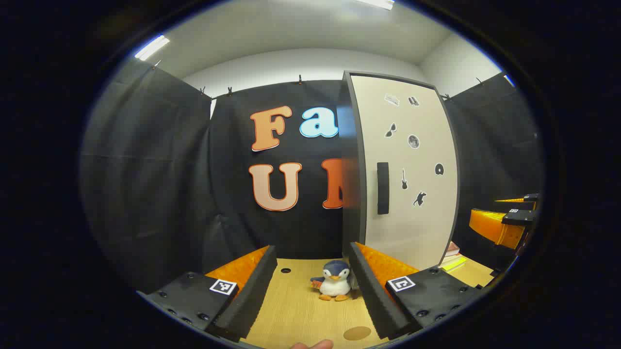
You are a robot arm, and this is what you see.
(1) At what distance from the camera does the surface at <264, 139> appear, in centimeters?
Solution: Looks like 90.7 centimeters.
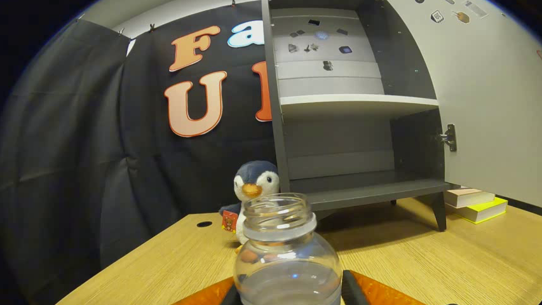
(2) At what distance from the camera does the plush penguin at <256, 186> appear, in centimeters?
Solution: Looks like 38.6 centimeters.
